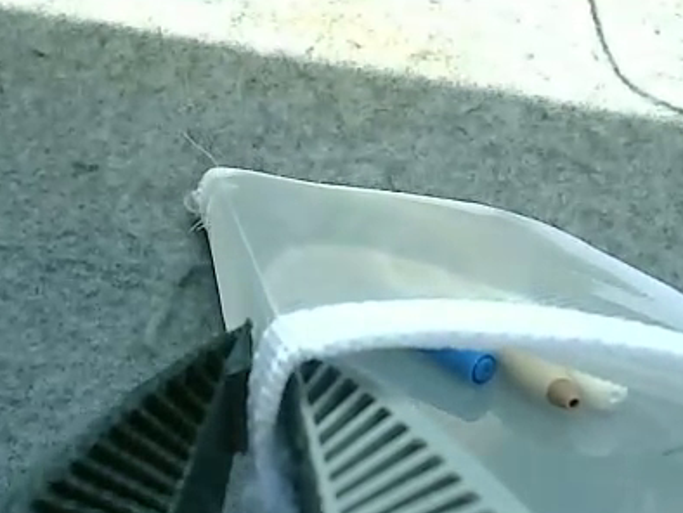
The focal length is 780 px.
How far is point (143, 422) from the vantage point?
10.7cm

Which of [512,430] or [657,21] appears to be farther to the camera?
[657,21]

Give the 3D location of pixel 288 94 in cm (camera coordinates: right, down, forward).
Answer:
(-2.2, -6.9, 33.1)

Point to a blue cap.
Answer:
(465, 366)

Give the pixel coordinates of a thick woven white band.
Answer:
(543,328)

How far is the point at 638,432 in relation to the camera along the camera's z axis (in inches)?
11.39

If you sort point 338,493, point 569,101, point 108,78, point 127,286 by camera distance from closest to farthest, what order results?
point 338,493, point 127,286, point 108,78, point 569,101

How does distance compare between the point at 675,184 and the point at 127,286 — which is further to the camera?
the point at 675,184

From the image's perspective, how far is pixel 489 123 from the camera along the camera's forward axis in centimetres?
34.0

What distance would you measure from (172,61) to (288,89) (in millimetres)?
51

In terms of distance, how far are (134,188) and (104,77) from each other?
0.169 feet

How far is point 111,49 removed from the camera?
0.325 m

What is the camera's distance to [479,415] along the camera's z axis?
282 millimetres

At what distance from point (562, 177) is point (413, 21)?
0.308 ft

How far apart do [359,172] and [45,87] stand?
0.135 m

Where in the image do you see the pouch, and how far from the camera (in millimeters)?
(420, 262), 301 millimeters

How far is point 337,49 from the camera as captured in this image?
34.0cm

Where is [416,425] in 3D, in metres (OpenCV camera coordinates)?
(0.010, 0.023, 0.106)

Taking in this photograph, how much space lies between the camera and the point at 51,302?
29.4 cm

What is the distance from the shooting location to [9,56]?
31.8 cm
